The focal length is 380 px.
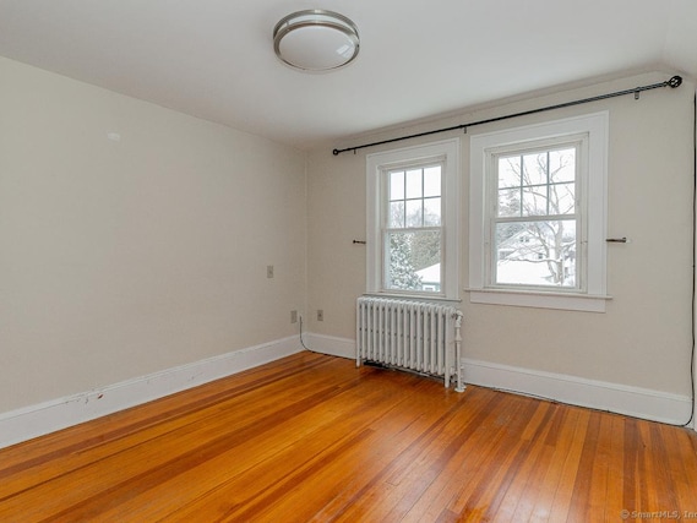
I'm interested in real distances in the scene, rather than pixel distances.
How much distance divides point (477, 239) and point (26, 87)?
3.49 metres

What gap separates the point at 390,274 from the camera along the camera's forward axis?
406 cm

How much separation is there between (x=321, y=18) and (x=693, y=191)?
260 centimetres

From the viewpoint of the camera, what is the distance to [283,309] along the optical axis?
4.31 metres

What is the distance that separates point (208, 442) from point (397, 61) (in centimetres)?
272

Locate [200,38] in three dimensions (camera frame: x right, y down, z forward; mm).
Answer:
(-854, -1280, 2155)

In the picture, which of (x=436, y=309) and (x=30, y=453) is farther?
(x=436, y=309)

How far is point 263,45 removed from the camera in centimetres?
223

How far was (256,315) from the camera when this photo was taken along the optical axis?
3989mm

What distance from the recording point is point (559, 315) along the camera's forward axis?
3006 mm

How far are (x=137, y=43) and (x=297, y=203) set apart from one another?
8.00 ft

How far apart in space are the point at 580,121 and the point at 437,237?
4.75ft

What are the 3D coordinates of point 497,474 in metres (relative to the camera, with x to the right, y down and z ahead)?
(0.80, 1.14, 2.03)

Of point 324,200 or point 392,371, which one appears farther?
point 324,200

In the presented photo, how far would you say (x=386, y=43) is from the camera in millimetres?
2217

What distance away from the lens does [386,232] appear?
4.03 m

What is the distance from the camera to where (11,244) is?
237cm

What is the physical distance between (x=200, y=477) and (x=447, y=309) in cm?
226

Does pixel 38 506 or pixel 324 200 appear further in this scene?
pixel 324 200

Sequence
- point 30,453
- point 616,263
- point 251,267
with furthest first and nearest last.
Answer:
point 251,267
point 616,263
point 30,453

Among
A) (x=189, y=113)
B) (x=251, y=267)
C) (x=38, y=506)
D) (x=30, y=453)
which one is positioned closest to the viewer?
(x=38, y=506)

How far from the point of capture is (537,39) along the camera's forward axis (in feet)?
7.25

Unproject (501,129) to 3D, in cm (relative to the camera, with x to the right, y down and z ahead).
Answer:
(130, -112, 322)
